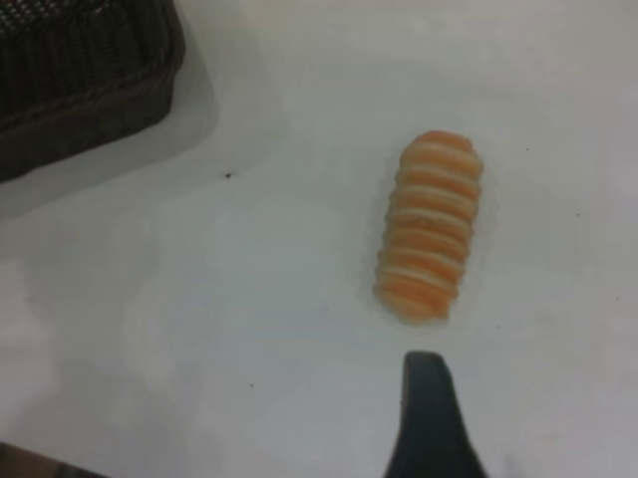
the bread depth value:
420 mm
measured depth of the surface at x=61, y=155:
509 mm
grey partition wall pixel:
not in this picture
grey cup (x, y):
grey cup not found
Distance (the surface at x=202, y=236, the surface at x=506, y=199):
239 mm
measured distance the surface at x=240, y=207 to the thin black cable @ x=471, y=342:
thin black cable not visible
